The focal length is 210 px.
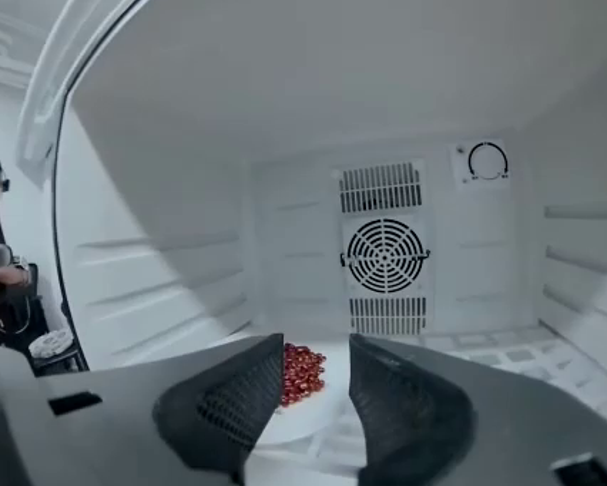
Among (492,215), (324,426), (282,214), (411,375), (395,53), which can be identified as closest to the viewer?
(411,375)

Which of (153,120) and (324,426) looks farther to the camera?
(153,120)

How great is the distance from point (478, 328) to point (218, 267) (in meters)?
0.302

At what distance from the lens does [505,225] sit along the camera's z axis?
0.172m

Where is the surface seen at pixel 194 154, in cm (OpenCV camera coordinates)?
(-11.3, -8.9, 19.8)

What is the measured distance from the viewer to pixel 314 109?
0.157 meters

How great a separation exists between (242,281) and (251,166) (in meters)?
0.150

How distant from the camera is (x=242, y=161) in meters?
0.261

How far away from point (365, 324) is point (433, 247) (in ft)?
0.390

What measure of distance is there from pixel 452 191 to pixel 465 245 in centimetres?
5.9

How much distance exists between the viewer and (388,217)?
0.718 ft

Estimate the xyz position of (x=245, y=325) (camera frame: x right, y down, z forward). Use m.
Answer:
(-0.075, 0.107, 0.268)

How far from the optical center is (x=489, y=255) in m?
0.182

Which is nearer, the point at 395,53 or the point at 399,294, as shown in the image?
the point at 395,53

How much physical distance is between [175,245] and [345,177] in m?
0.188

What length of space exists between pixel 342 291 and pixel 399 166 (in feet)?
0.512

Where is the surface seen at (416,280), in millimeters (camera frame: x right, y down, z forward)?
(122, 42, 214)

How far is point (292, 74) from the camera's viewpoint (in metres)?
0.114

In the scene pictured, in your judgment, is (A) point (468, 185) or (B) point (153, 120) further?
(A) point (468, 185)

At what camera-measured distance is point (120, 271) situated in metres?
0.137

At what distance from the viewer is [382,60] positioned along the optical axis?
0.324 feet

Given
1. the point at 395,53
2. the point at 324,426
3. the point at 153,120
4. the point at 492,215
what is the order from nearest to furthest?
the point at 395,53
the point at 324,426
the point at 153,120
the point at 492,215

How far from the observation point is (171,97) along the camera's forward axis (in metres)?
0.117
